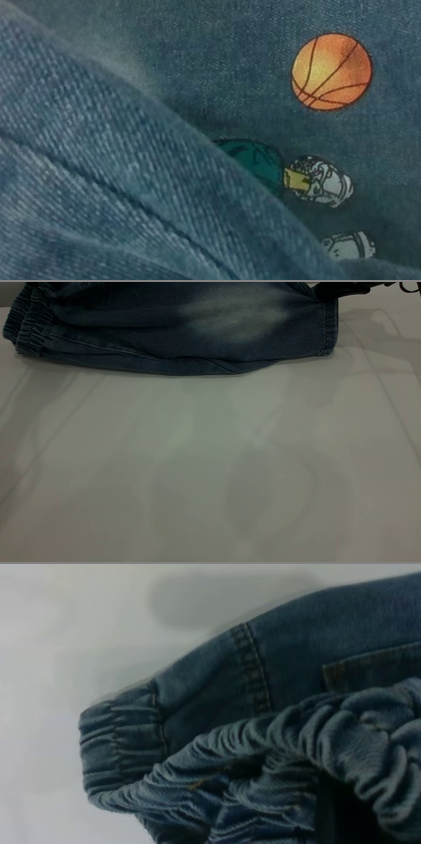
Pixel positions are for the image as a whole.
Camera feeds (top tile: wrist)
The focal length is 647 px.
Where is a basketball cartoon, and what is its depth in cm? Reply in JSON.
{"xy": [330, 73], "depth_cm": 25.3}
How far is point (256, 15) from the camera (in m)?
0.264
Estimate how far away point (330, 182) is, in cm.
24.4
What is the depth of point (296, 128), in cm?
25.3
